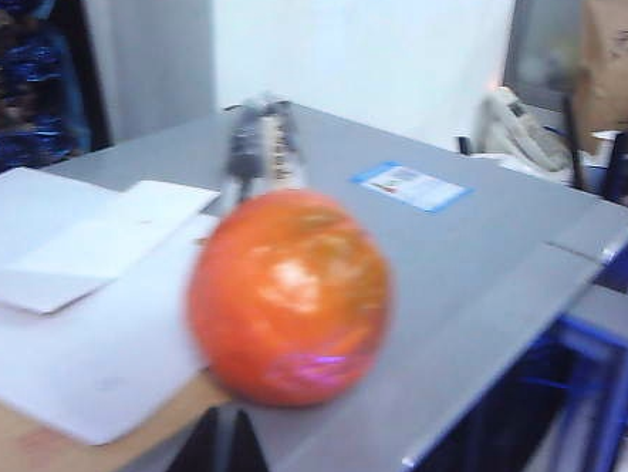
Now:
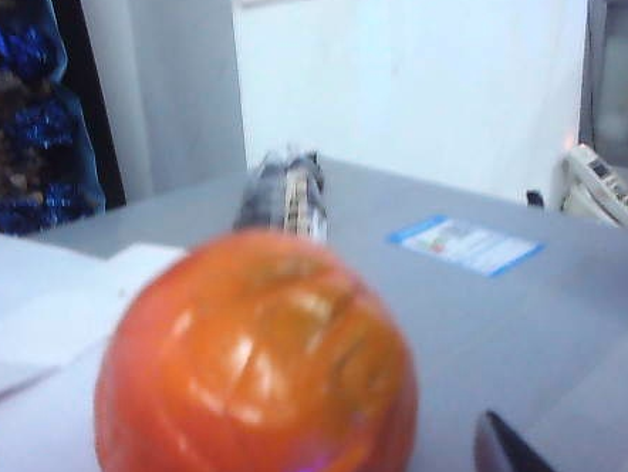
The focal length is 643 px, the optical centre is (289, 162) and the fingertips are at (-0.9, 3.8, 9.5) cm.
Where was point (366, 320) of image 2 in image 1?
[369, 252]
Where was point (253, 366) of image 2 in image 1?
[303, 279]
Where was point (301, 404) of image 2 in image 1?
[332, 301]
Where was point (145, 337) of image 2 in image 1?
[229, 262]
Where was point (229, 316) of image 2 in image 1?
[285, 249]
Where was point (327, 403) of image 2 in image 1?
[347, 300]
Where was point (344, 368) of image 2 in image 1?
[356, 280]
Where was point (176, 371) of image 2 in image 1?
[253, 282]
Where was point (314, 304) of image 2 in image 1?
[337, 242]
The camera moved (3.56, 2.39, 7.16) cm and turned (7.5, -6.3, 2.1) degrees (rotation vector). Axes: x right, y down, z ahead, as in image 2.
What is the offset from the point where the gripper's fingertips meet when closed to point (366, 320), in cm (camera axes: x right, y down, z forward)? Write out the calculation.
Match in image 1: (369, 252)
Lens distortion: small
Without the rotation = (369, 252) rotated by (-7.5, 6.3, -2.1) degrees = (450, 338)
Parallax in x = 450 - 366 = 84 px
Pixels from centre = 450 - 289 = 161 px
Depth = (focal length × move right - pixels from centre × move ahead) / parallax = (643 × 3.56 - 161 × 7.16) / 84 = (2289.08 - 1152.76) / 84 = 1136.32 / 84 = 13.5 cm
Right of the camera = (x - centre x) × depth / focal length = (366 - 289) × 13.5 / 643 = 1.6 cm
Down from the camera = (y - centre y) × depth / focal length = (320 - 162) × 13.5 / 643 = 3.3 cm
From the fingertips = (right, down, depth) - fingertips = (1.6, 3.3, 13.5) - (-0.9, 3.8, 9.5) = (2.5, -0.5, 4.0) cm
Between the fingers? no
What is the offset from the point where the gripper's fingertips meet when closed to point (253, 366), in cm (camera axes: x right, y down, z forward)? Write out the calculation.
Match in image 1: (303, 279)
Lens distortion: small
Without the rotation = (303, 279) rotated by (-7.5, 6.3, -2.1) degrees = (382, 368)
Parallax in x = 382 - 253 = 129 px
Pixels from centre = 382 - 289 = 93 px
Depth = (focal length × move right - pixels from centre × move ahead) / parallax = (643 × 3.56 - 93 × 7.16) / 129 = (2289.08 - 665.88) / 129 = 1623.2 / 129 = 12.6 cm
Right of the camera = (x - centre x) × depth / focal length = (253 - 289) × 12.6 / 643 = -0.7 cm
Down from the camera = (y - centre y) × depth / focal length = (366 - 162) × 12.6 / 643 = 4.0 cm
From the fingertips = (right, down, depth) - fingertips = (-0.7, 4.0, 12.6) - (-0.9, 3.8, 9.5) = (0.2, 0.2, 3.1) cm
Between the fingers? no
